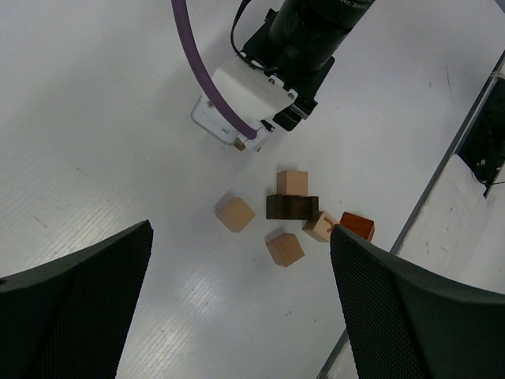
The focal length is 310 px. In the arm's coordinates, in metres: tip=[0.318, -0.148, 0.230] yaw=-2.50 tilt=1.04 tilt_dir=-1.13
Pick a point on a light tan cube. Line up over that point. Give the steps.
Light tan cube: pixel (235, 215)
Spot straight below the gripper: (188, 229)
Gap right in the picture: about 0.050 m
Gap up in the picture: about 0.016 m
Picture right, in the arm's axes = (cos(yaw), sin(yaw)) = (cos(-2.50), sin(-2.50)) = (-0.801, -0.598)
Picture up, in the arm's axes = (-sin(yaw), cos(yaw)) = (0.598, -0.801)
Move = gap right * picture right + gap up * picture up = 0.050 * (-0.801, -0.598) + 0.016 * (0.598, -0.801) = (-0.030, -0.043) m
Target = tip + move = (0.318, -0.148) + (-0.030, -0.043) = (0.288, -0.191) m
Distance to move = sqrt((-0.030)^2 + (-0.043)^2) = 0.052 m
Lined up before the move (within 0.02 m)? 0.052 >= 0.02, so no
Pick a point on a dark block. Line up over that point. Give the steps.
Dark block: pixel (282, 207)
Spot straight below the gripper: (188, 229)
Gap right in the picture: about 0.114 m
Gap up in the picture: about 0.029 m
Picture right, in the arm's axes = (cos(yaw), sin(yaw)) = (cos(-2.50), sin(-2.50)) = (-0.801, -0.598)
Picture up, in the arm's axes = (-sin(yaw), cos(yaw)) = (0.598, -0.801)
Move = gap right * picture right + gap up * picture up = 0.114 * (-0.801, -0.598) + 0.029 * (0.598, -0.801) = (-0.074, -0.091) m
Target = tip + move = (0.318, -0.148) + (-0.074, -0.091) = (0.244, -0.239) m
Distance to move = sqrt((-0.074)^2 + (-0.091)^2) = 0.117 m
Lined up before the move (within 0.02 m)? 0.117 >= 0.02, so no
